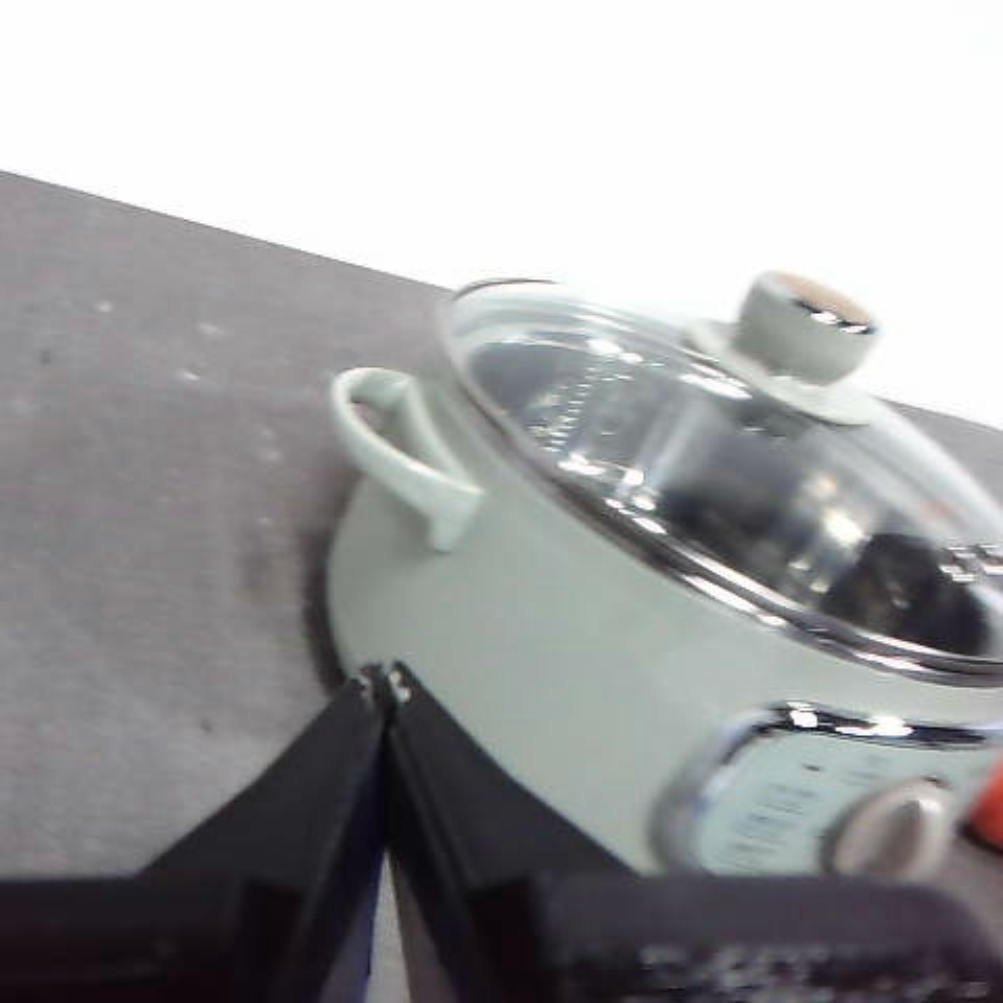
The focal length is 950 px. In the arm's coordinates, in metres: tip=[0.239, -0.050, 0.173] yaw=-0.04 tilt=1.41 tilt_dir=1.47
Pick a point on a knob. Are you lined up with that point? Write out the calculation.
Knob: pixel (895, 834)
Spot straight below the gripper: below the picture
Error right in the picture ≈ 0.180 m
Error up in the picture ≈ 0.084 m
Picture right, in the arm's axes = (cos(yaw), sin(yaw)) = (cos(-0.04), sin(-0.04)) = (0.999, -0.040)
Picture up, in the arm's axes = (-sin(yaw), cos(yaw)) = (0.040, 0.999)
Move = error right * picture right + error up * picture up = 0.180 * (0.999, -0.040) + 0.084 * (0.040, 0.999) = (0.183, 0.077) m
New position = tip + move = (0.239, -0.050) + (0.183, 0.077) = (0.422, 0.027) m
Length of the move = sqrt(0.183^2 + 0.077^2) = 0.199 m
Lined up (within 0.02 m)? 0.199 >= 0.02, so no
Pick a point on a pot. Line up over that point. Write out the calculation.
Pot: pixel (698, 586)
Spot straight below the gripper: below the picture
Error right in the picture ≈ 0.098 m
Error up in the picture ≈ 0.105 m
Picture right, in the arm's axes = (cos(yaw), sin(yaw)) = (cos(-0.04), sin(-0.04)) = (0.999, -0.040)
Picture up, in the arm's axes = (-sin(yaw), cos(yaw)) = (0.040, 0.999)
Move = error right * picture right + error up * picture up = 0.098 * (0.999, -0.040) + 0.105 * (0.040, 0.999) = (0.102, 0.101) m
New position = tip + move = (0.239, -0.050) + (0.102, 0.101) = (0.341, 0.051) m
Length of the move = sqrt(0.102^2 + 0.101^2) = 0.144 m
Lined up before moving (within 0.02 m)? 0.144 >= 0.02, so no
